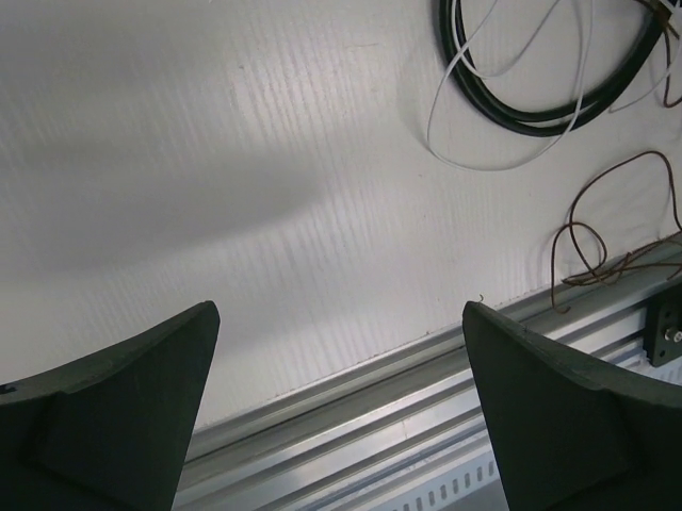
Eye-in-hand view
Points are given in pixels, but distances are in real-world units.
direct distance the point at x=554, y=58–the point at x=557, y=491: 22.6 centimetres
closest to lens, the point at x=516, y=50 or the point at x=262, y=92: the point at x=262, y=92
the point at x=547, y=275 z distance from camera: 28.6 centimetres
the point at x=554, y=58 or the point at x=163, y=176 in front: the point at x=163, y=176
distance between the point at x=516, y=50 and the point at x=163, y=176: 18.9 centimetres
